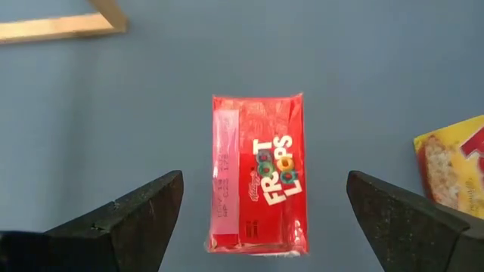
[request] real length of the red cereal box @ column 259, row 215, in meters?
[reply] 0.068
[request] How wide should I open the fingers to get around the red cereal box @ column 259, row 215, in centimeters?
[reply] 4.0
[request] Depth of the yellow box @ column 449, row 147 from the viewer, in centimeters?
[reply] 17.4
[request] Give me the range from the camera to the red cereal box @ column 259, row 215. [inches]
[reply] 4.0
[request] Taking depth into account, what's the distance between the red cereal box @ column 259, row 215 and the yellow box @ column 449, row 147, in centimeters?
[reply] 16.1
